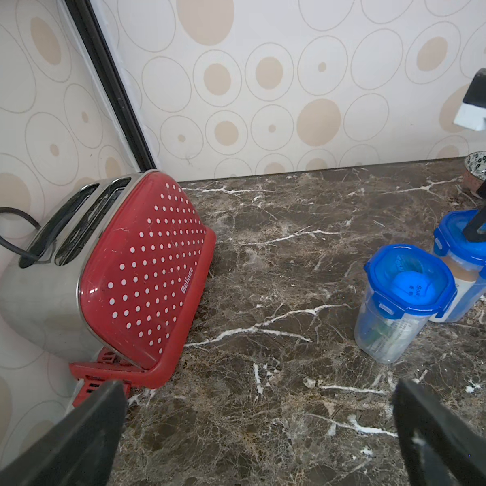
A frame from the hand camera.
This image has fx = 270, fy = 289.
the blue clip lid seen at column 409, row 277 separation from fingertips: 25.4 cm
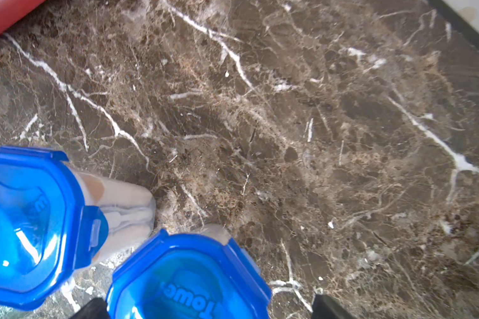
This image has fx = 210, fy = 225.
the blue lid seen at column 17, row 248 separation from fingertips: 11.4 cm
